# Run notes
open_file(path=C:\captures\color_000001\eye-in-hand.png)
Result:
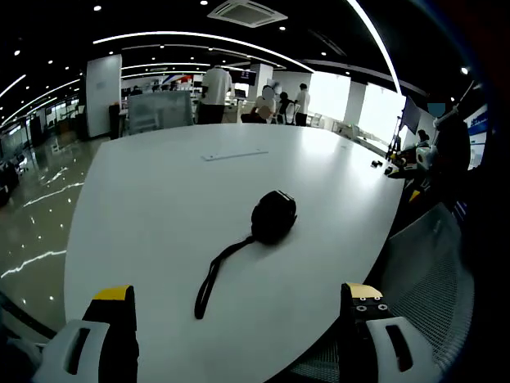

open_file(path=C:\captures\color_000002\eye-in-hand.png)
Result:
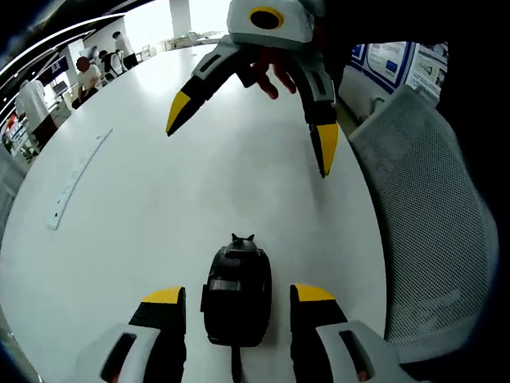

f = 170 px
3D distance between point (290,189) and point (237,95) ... 0.31 meters
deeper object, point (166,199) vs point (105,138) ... point (105,138)
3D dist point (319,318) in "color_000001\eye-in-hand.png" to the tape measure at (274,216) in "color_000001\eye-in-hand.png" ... 0.19 meters
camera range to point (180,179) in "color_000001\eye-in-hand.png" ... 0.46 meters
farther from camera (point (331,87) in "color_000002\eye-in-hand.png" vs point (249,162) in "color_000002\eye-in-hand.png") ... point (249,162) in "color_000002\eye-in-hand.png"
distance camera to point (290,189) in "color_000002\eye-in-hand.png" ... 0.24 meters
